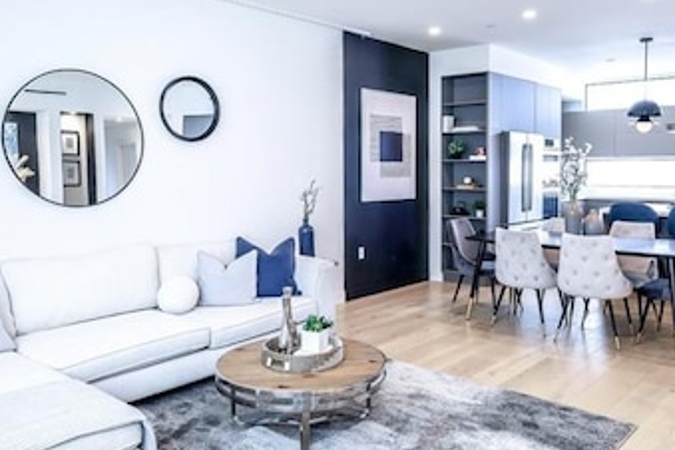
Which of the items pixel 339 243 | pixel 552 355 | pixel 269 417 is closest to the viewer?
pixel 269 417

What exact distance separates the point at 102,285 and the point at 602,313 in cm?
433

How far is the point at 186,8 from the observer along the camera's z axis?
4614mm

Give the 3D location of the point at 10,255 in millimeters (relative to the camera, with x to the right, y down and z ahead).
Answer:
(-2012, 188, 3730)

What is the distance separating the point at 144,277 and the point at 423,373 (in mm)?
1953

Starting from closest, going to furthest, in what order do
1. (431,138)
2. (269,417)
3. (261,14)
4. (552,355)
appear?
(269,417) → (552,355) → (261,14) → (431,138)

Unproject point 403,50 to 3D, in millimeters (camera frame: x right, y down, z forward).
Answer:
(746, -1986, 6854)

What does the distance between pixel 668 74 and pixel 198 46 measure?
23.8 ft

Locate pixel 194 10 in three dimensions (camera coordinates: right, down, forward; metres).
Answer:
(-1.12, -1.67, 4.67)

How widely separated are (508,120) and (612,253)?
3.06 m

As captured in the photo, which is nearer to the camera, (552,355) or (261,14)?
(552,355)

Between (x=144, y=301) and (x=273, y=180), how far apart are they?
1820 mm

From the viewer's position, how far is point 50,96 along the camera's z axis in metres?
3.86

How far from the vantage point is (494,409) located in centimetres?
343

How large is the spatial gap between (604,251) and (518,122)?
10.6 feet

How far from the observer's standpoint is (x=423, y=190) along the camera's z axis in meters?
7.28

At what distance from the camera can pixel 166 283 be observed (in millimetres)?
4017

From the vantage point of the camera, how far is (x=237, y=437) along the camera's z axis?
3106 millimetres

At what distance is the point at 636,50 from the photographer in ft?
23.3

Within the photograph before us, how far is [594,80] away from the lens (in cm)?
939

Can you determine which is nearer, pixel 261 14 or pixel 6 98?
pixel 6 98

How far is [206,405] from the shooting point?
3510mm

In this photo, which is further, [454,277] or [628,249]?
[454,277]
